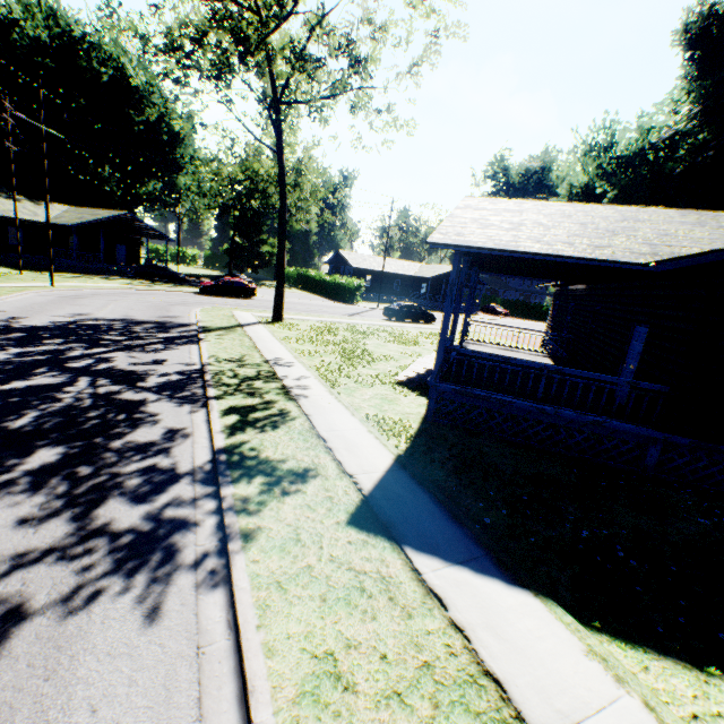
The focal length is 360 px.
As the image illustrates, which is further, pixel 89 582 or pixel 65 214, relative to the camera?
pixel 65 214

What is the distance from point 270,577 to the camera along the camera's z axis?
4094 millimetres

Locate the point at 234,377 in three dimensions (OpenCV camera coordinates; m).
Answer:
(-3.78, 0.45, 10.77)

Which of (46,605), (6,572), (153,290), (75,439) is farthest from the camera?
(153,290)

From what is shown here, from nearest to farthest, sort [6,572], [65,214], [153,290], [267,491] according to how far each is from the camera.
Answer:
[6,572], [267,491], [153,290], [65,214]

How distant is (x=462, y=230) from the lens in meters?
9.12

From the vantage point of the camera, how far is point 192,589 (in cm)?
395

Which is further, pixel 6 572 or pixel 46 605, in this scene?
pixel 6 572

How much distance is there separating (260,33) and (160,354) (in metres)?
13.6

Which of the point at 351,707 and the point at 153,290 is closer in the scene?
the point at 351,707

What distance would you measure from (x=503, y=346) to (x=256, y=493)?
51.2 ft

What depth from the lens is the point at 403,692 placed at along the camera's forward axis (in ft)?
10.3

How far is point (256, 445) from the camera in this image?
6.98 m

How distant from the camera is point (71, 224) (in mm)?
34094

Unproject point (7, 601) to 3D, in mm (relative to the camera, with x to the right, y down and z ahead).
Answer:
(-3475, 2344, 3547)

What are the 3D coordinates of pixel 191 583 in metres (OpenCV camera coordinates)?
(-1.89, 2.46, 4.02)

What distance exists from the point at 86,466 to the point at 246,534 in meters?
3.17

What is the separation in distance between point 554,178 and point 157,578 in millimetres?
95548

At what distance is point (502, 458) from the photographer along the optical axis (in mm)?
8062

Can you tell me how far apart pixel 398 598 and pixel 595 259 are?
23.5 feet

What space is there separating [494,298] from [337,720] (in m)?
70.7

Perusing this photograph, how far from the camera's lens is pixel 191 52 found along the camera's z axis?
1741 cm

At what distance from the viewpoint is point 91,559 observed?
4.14 meters
